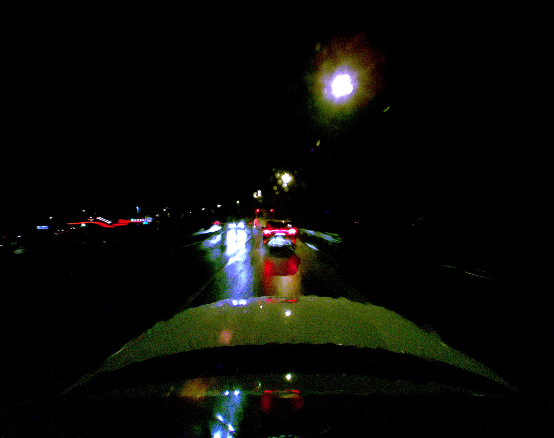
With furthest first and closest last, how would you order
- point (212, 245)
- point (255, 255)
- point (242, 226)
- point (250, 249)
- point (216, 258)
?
point (242, 226)
point (212, 245)
point (250, 249)
point (255, 255)
point (216, 258)

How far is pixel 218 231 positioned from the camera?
83.7ft

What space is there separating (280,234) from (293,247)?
2.83ft

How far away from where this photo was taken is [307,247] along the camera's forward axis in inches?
440

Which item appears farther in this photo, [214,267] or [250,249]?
[250,249]

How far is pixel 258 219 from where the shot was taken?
2713cm

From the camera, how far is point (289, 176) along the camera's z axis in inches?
1386

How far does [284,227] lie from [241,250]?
2.46 metres

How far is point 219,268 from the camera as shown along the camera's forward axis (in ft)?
21.9

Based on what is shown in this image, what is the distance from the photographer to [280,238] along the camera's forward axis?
9692 millimetres

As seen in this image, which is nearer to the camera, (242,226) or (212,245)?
(212,245)

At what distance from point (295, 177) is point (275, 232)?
2714 cm

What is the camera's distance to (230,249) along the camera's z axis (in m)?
10.9

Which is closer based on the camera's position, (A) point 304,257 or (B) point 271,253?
(A) point 304,257

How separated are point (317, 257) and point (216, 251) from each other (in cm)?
506

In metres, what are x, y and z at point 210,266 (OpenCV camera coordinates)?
(-2.36, 1.60, 6.97)

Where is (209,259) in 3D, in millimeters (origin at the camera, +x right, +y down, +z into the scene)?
(-2827, 1633, 8154)

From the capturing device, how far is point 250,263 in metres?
7.10

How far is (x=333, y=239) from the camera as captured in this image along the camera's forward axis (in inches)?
373

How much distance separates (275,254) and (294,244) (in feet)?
4.13

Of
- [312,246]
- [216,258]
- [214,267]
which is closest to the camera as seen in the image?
[214,267]

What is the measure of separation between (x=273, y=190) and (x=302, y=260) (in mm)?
33569

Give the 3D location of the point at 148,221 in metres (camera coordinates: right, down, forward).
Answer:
(-17.52, 0.53, 27.36)
